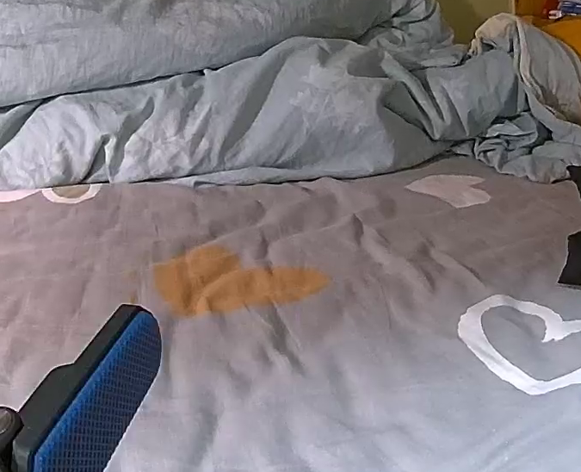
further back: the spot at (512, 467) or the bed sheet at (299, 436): bed sheet at (299, 436)
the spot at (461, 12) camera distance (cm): 110.6
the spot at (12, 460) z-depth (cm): 7.3
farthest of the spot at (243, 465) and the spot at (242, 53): spot at (242, 53)
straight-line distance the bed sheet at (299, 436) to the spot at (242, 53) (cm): 56.8
